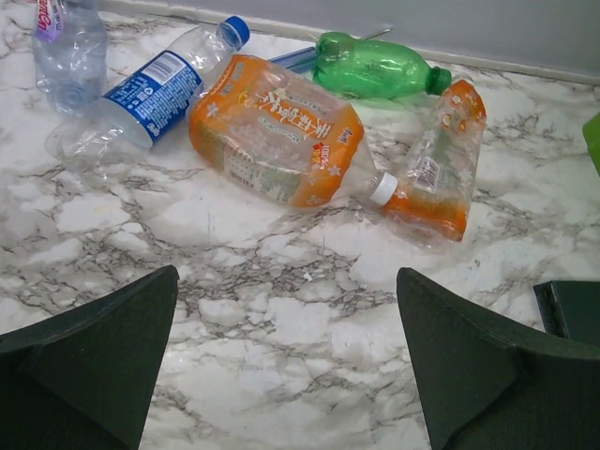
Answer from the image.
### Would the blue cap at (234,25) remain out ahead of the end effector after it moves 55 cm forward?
no

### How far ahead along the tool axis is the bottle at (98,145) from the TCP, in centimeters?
about 19.7 cm

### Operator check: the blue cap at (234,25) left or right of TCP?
left

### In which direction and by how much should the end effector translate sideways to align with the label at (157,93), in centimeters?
12.3 cm left

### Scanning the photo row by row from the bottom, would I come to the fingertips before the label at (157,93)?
yes

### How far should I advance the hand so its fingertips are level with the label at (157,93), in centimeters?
about 21.9 cm

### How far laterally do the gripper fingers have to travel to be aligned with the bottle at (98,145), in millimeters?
183 mm left

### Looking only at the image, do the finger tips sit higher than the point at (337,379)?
yes

